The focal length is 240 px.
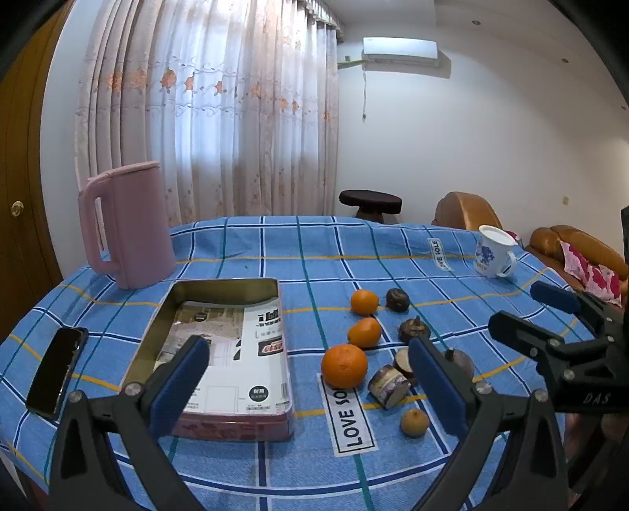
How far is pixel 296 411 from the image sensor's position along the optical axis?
0.636 ft

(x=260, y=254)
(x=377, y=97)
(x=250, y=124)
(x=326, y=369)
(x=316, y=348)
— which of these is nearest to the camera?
(x=326, y=369)

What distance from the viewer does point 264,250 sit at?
0.474 meters

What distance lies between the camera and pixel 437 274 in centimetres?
43.8

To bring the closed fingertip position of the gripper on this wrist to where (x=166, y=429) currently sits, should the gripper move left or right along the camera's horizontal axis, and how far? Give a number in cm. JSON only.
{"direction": "left", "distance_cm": 4.9}

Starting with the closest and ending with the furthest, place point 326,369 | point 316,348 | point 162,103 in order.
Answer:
point 326,369, point 316,348, point 162,103

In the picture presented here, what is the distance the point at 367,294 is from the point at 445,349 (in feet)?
0.434

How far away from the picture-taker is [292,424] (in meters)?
0.168

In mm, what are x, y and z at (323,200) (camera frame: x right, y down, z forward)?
(160, -704, 2415)

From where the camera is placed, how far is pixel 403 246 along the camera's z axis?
49.3cm

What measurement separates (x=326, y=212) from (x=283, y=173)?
2.948ft

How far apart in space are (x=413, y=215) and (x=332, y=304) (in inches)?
96.98

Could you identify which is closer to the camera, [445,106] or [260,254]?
[260,254]

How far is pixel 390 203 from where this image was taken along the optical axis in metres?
2.032

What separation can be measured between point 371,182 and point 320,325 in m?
2.516

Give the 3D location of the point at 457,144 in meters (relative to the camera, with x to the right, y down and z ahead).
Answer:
(1.574, -1.302, 1.916)

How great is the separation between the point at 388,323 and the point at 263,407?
19.8 cm

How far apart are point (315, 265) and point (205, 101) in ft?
3.773

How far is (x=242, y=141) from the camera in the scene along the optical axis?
130.0cm

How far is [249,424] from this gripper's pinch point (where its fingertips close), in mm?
93

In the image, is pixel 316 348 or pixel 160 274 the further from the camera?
pixel 160 274

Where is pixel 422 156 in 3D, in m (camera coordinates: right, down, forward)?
(1.221, -1.196, 2.143)

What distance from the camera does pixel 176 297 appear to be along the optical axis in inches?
11.89

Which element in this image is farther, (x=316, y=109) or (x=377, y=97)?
(x=377, y=97)

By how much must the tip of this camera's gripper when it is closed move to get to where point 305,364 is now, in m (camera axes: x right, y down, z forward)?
(-0.002, 0.069, 0.115)

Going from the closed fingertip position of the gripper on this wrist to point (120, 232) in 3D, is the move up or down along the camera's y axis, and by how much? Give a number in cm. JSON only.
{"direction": "up", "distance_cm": 9.6}

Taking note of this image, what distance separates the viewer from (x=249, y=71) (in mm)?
1068
